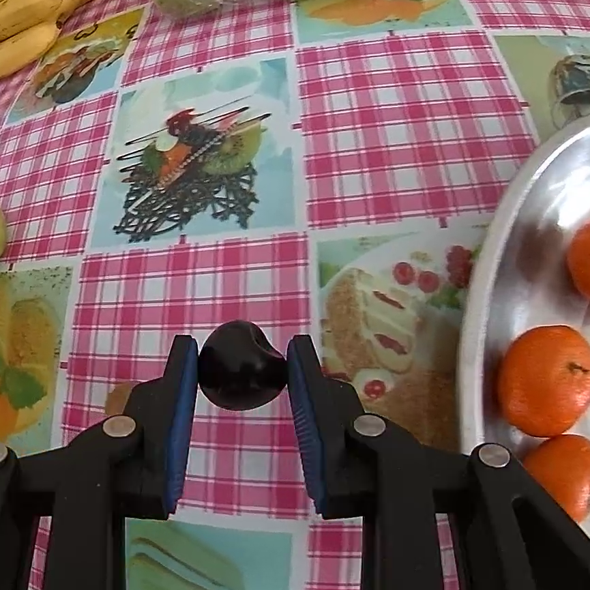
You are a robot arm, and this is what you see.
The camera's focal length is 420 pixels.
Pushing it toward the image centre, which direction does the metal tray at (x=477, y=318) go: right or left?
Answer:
left
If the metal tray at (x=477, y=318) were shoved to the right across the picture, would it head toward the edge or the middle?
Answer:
the edge
